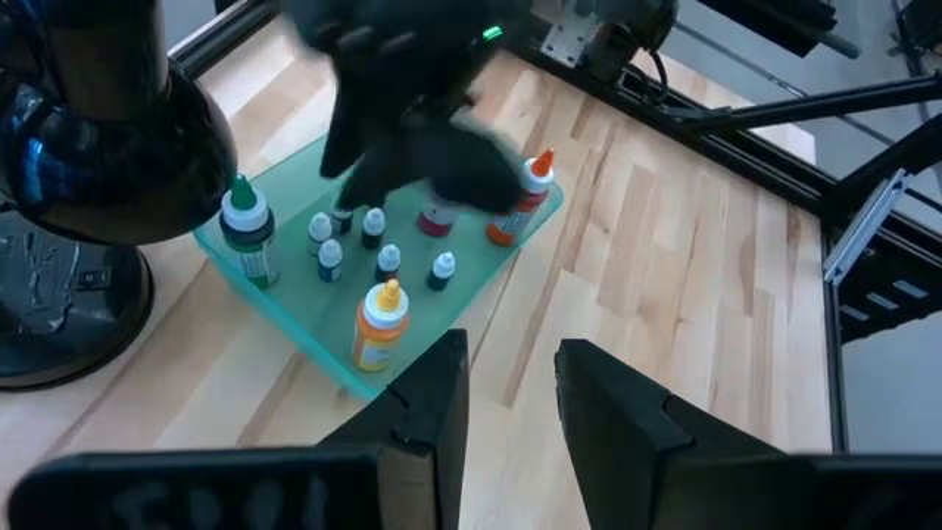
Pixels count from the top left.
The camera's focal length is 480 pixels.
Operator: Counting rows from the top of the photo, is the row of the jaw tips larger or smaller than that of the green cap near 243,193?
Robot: Larger
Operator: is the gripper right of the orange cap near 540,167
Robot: Nope
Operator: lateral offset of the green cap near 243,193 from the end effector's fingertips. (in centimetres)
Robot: 15.7 left
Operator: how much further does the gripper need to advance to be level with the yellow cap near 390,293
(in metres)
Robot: 0.174
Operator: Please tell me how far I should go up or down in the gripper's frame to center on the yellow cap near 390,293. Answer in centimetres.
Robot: 5.9 down
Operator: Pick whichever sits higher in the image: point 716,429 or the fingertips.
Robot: The fingertips
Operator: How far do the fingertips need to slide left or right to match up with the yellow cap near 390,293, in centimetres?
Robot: 6.3 left
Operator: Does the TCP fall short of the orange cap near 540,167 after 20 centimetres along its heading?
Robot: Yep
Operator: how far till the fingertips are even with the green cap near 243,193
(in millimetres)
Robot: 200
